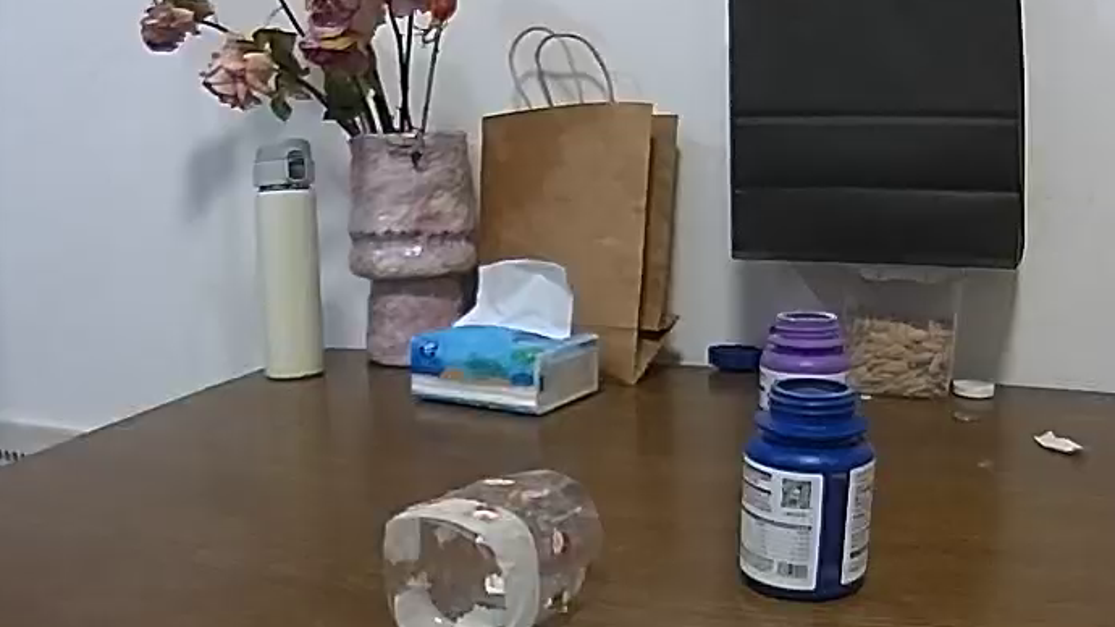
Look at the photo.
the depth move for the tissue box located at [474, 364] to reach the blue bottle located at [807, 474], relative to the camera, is closer
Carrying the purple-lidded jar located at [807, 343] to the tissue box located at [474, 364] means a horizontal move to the left in the frame.
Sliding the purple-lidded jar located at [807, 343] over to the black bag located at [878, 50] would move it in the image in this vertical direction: up.
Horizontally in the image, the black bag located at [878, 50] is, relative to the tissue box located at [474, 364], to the right.
